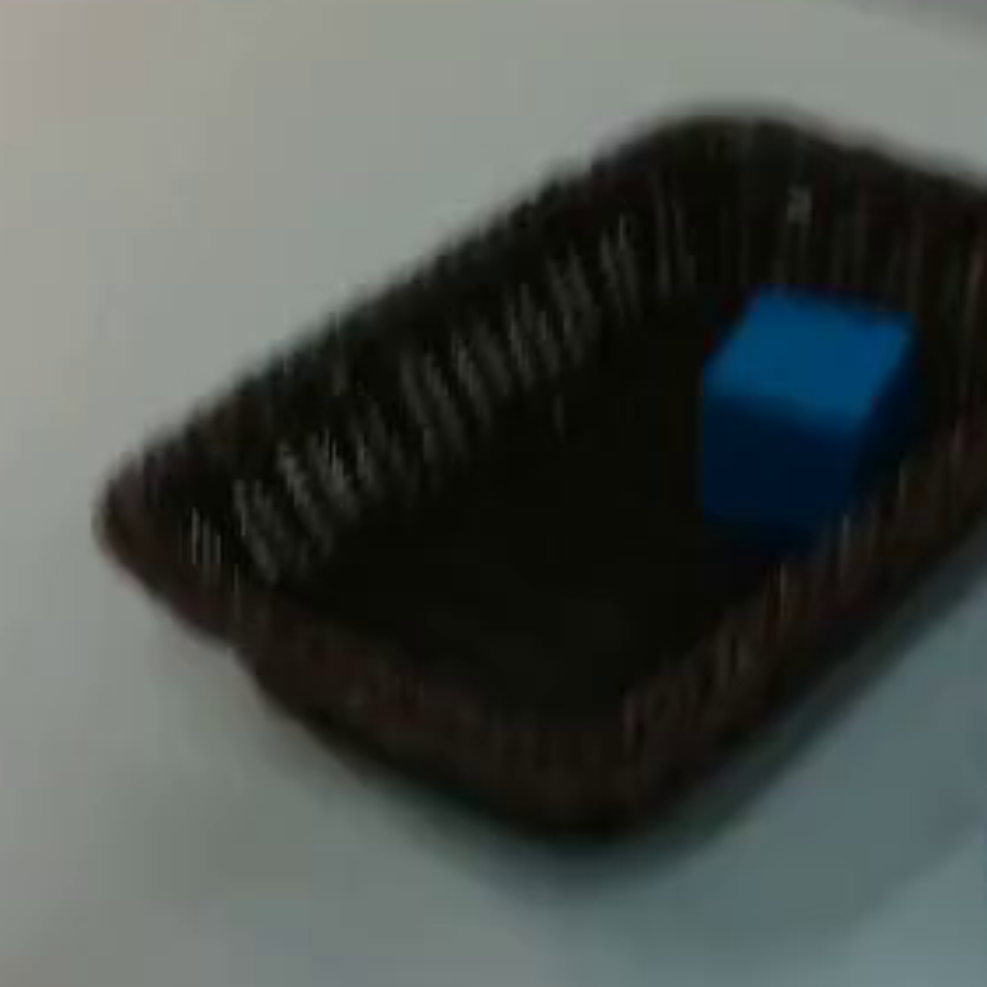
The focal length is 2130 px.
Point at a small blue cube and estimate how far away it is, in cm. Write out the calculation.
Position in the image: (806, 397)
Endpoints: (781, 544), (824, 299)
Apparent size = sqrt((824 - 781)**2 + (544 - 299)**2) = 249 px
Real size ~ 7.4 cm
Distance = focal length * real size / apparent size = 2130 * 7.4 / 249 = 63.3 cm
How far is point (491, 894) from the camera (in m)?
0.56
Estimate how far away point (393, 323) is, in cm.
65.0
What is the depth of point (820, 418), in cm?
60.5
